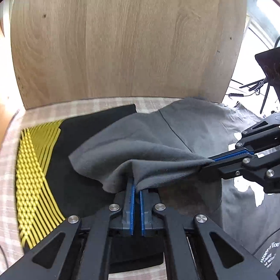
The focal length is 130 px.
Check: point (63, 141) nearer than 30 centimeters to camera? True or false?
True

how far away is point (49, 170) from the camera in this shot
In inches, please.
6.5

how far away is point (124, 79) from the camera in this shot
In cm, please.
28.0

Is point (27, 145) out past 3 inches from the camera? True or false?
True

